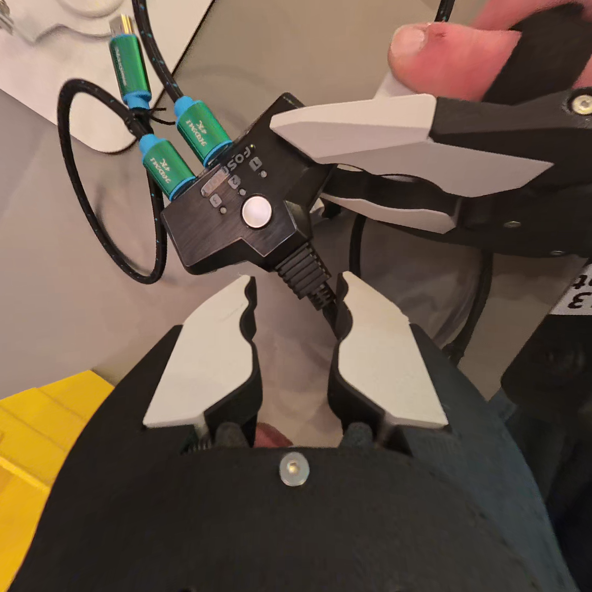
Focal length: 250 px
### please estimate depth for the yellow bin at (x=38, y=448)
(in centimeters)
about 15.1 cm

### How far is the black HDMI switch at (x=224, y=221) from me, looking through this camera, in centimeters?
about 11.9 cm

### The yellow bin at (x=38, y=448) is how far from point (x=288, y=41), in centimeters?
about 34.6 cm

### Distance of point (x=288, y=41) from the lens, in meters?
about 0.209 m

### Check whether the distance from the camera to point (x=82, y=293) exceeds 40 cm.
nope

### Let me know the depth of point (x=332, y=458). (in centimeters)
about 5.0 cm

